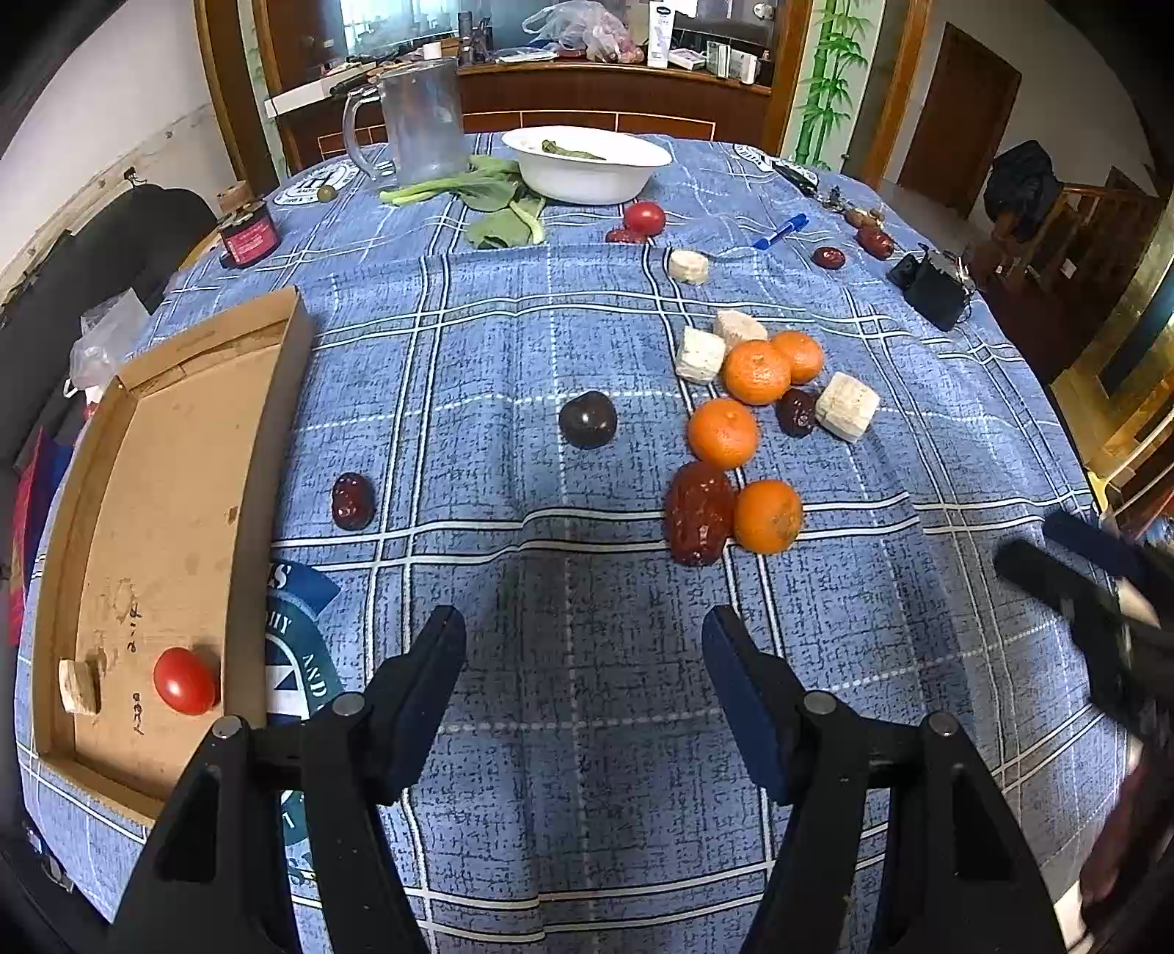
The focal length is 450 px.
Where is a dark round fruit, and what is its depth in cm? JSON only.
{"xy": [588, 415], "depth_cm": 20.2}
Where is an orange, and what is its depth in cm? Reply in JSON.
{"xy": [723, 432], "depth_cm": 19.3}
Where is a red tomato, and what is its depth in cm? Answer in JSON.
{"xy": [642, 216], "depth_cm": 30.2}
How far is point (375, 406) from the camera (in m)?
0.224
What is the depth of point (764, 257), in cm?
29.3
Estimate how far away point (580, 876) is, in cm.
12.0
